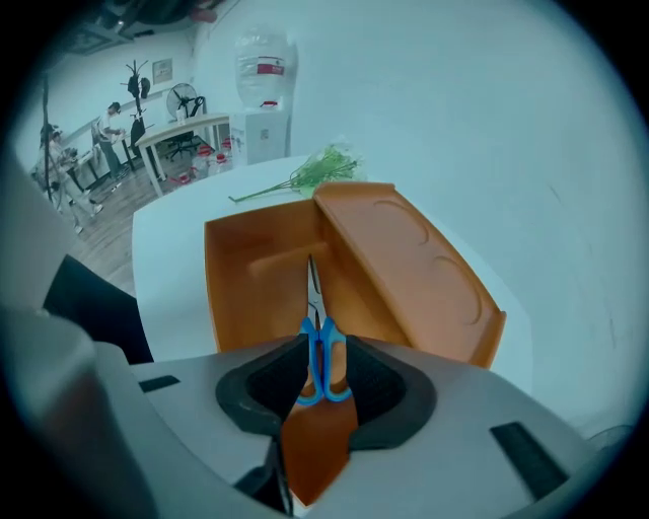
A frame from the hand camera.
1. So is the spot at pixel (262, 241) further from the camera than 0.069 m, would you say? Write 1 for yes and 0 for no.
1
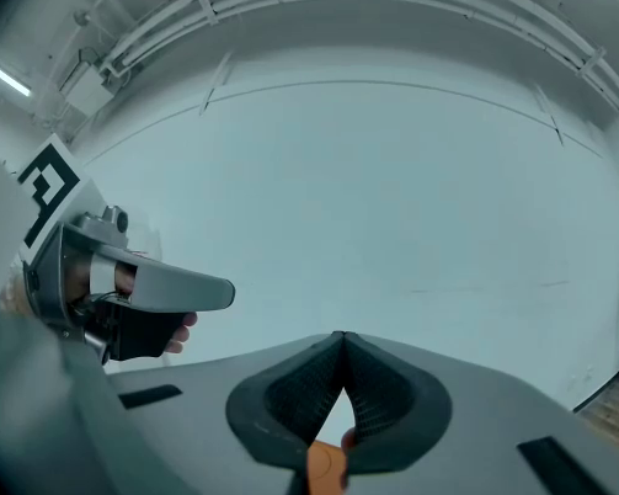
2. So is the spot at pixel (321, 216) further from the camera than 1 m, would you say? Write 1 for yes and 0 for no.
0
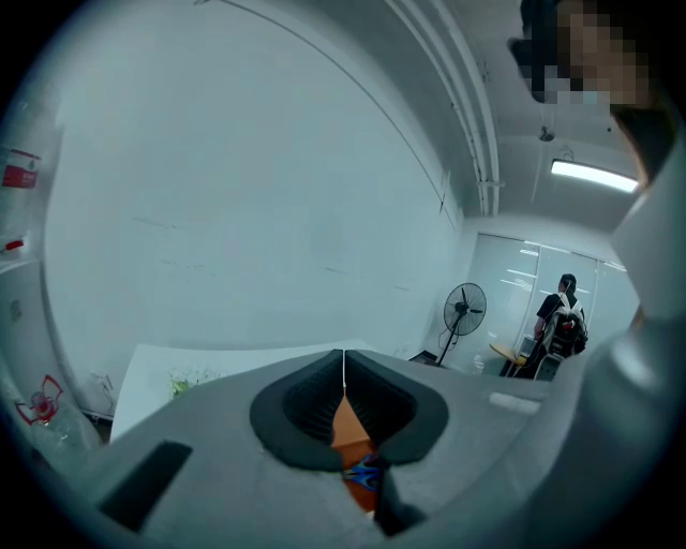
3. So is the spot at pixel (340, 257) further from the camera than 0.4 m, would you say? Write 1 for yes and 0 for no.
1
